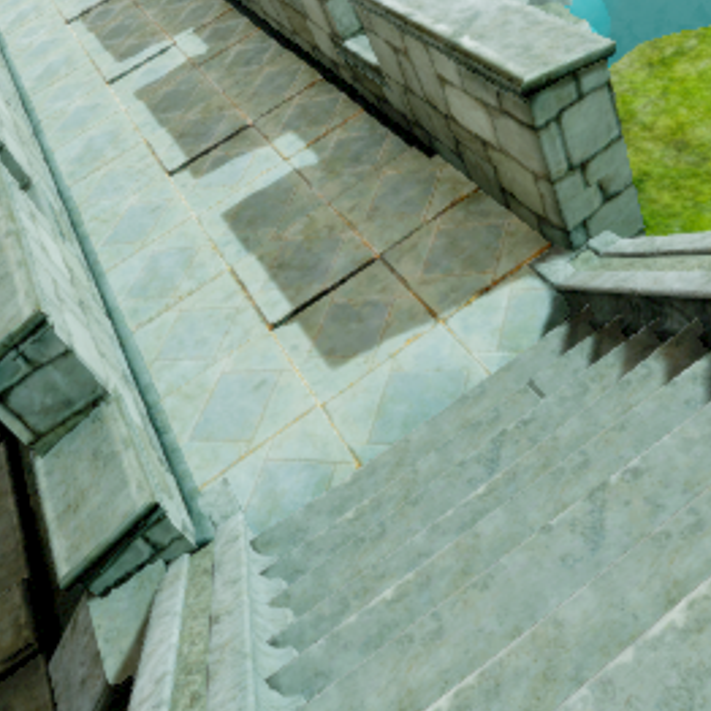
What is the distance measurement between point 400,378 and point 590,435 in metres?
1.87

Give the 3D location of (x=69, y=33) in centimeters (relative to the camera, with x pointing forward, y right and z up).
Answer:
(1116, -389, 436)

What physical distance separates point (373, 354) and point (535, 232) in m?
1.36

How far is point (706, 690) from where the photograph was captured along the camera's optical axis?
7.08ft

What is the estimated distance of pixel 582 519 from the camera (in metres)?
2.99

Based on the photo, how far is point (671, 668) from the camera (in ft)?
7.25

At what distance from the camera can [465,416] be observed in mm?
4846

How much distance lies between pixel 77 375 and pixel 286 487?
4.51 ft

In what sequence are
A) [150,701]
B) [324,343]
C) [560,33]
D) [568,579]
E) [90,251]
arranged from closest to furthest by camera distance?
[568,579] → [150,701] → [560,33] → [324,343] → [90,251]

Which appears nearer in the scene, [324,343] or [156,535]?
[156,535]

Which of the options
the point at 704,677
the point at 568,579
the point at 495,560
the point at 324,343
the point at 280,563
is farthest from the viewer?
the point at 324,343

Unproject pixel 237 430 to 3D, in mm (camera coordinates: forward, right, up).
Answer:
(5636, -742, -423)

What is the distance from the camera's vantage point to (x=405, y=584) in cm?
337

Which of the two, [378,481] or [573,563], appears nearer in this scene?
[573,563]

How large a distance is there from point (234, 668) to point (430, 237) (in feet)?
11.5

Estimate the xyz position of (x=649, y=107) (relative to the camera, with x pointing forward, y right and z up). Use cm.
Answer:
(683, 240, 204)

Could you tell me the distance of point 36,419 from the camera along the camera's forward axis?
17.1 ft

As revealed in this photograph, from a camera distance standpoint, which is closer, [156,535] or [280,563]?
[280,563]

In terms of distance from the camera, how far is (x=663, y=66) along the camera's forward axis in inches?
281

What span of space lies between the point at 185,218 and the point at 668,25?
50994 mm

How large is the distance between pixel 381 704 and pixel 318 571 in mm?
1248

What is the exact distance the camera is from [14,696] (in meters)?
10.1

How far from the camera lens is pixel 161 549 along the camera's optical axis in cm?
504
